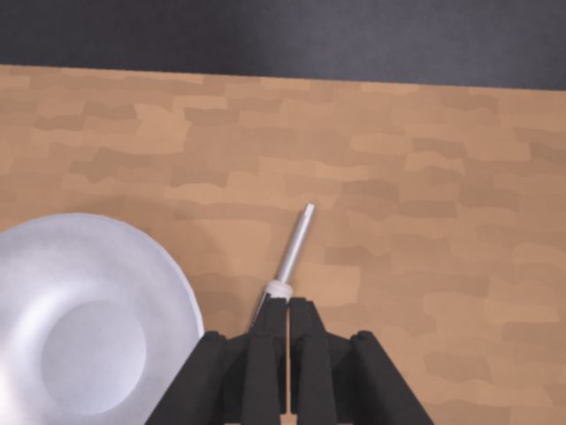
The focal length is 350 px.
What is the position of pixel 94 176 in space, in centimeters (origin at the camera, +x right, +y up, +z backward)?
(-15.7, 3.0, -29.0)

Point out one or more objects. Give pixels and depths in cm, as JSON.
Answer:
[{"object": "bowl", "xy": [89, 321], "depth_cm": 25.7}]

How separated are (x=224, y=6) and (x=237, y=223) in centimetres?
143.5

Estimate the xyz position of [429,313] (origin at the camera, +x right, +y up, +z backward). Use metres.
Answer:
(0.104, -0.072, -0.249)

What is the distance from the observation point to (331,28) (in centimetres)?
136.3

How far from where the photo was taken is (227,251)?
0.881ft

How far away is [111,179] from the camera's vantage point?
289mm

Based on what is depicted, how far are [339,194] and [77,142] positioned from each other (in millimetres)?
226

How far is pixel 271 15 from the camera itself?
1.394 meters

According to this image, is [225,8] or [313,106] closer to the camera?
[313,106]

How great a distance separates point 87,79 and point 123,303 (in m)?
0.204

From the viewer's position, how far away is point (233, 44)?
1.369m

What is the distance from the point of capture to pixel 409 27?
4.415ft

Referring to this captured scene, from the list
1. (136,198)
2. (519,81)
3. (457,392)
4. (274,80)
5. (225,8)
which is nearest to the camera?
(457,392)

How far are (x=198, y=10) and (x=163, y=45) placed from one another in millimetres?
210

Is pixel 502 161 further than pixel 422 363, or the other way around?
pixel 502 161

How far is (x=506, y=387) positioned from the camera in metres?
0.235

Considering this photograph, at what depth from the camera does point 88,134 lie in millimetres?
301
